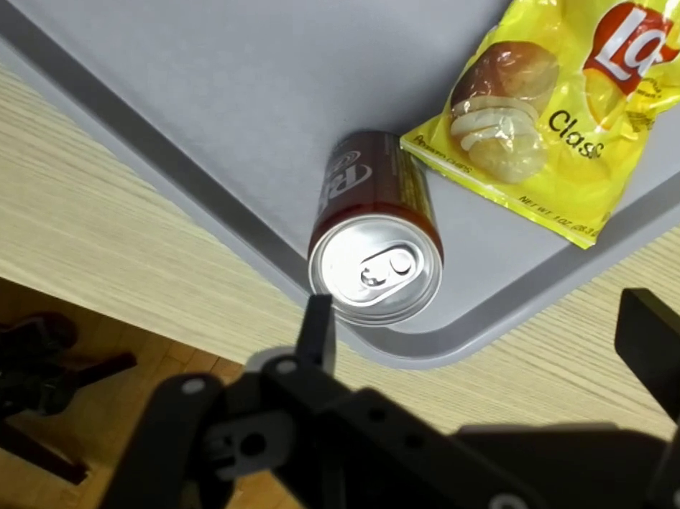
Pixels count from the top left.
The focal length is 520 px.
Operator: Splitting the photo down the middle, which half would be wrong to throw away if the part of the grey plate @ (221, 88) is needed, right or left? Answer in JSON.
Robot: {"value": "left"}
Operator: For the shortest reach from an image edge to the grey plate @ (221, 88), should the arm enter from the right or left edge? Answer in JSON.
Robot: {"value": "left"}
